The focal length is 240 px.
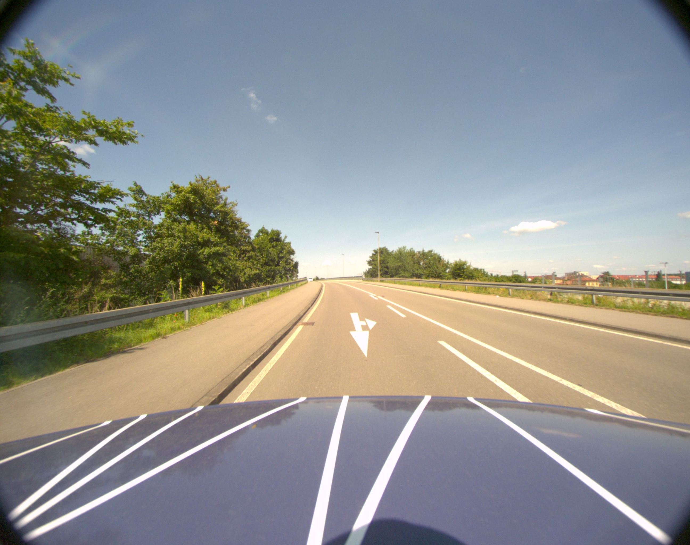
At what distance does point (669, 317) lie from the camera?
705 cm

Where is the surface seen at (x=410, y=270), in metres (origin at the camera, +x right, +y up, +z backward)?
(10.05, 0.73, -37.91)

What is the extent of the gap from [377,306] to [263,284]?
15617mm

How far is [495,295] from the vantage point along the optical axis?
14.3 meters

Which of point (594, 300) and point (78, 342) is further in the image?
point (594, 300)

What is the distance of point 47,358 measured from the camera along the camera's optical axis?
403cm

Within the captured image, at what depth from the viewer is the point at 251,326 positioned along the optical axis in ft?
24.0

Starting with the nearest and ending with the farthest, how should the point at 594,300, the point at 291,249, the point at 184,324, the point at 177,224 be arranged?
the point at 184,324 < the point at 594,300 < the point at 177,224 < the point at 291,249

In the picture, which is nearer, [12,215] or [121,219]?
[12,215]

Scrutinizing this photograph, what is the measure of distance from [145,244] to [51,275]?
18.8 ft

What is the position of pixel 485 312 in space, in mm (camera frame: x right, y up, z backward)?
(5495, -1485, -9598)

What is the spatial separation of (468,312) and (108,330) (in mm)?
10811

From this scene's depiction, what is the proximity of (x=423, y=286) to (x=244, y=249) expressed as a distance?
670 inches

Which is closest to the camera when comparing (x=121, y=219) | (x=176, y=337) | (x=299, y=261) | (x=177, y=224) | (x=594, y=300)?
(x=176, y=337)

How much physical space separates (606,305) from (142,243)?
1865 centimetres

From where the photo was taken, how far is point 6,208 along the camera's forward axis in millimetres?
5858

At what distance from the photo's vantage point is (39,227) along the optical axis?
242 inches

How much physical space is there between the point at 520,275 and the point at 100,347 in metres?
96.9

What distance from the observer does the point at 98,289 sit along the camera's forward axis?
26.1 feet

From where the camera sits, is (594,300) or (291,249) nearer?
(594,300)

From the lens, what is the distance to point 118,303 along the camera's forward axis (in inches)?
375

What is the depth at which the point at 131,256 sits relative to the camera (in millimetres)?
10028

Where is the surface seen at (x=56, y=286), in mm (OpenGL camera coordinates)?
(-8354, -332, -6994)
